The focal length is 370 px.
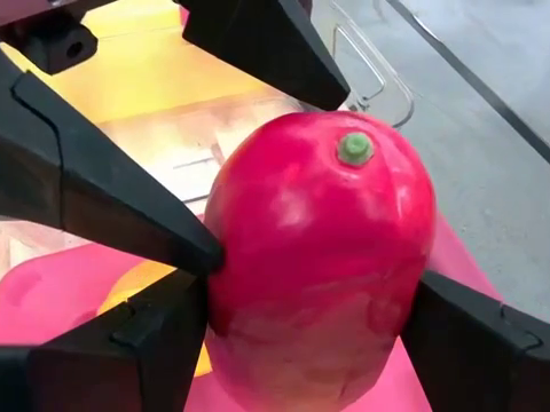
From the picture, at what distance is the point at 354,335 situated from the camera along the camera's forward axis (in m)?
0.081

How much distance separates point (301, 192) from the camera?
0.231ft

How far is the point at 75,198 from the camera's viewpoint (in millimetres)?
73

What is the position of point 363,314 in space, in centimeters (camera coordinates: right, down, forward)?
(1.9, 2.3, 7.8)

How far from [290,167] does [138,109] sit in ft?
1.035

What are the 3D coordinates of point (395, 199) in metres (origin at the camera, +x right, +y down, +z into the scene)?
(0.023, -0.001, 0.070)

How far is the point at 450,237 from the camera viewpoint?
0.231 meters

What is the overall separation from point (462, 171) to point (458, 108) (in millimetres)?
397

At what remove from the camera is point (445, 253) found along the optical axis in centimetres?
23.7

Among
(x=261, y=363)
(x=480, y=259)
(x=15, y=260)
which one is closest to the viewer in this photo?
(x=261, y=363)

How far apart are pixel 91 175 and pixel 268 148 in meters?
0.036

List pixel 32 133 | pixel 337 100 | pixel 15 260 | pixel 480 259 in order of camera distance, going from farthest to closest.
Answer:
pixel 480 259
pixel 15 260
pixel 337 100
pixel 32 133

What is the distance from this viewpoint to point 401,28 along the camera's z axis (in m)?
2.095

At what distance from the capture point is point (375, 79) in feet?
0.865

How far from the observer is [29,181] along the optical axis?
71 mm

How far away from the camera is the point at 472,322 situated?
0.225 ft

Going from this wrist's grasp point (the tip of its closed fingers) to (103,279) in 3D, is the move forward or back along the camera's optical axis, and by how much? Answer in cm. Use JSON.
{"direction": "forward", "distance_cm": 11.4}

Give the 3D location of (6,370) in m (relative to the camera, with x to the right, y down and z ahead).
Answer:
(-0.025, 0.016, 0.034)

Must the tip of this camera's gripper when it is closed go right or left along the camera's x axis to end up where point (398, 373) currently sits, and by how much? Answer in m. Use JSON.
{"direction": "right", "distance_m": 0.073}

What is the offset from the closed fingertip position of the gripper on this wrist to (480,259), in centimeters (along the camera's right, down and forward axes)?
(70.6, 16.6, 119.0)

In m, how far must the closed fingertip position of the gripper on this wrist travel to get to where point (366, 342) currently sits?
0.031

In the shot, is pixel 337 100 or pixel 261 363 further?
pixel 337 100

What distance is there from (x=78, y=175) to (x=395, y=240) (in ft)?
0.199

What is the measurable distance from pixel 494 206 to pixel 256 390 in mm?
1587

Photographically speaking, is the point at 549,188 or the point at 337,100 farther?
the point at 549,188

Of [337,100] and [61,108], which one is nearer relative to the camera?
[61,108]
